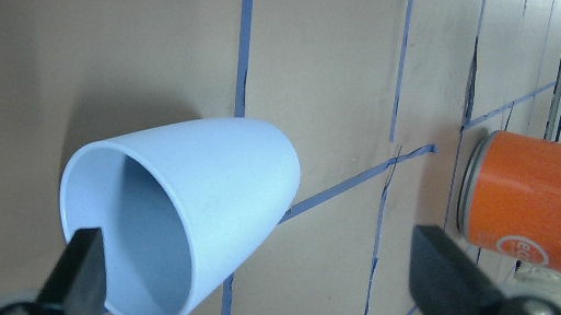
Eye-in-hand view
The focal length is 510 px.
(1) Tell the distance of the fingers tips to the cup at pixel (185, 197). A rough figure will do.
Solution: about 4 centimeters
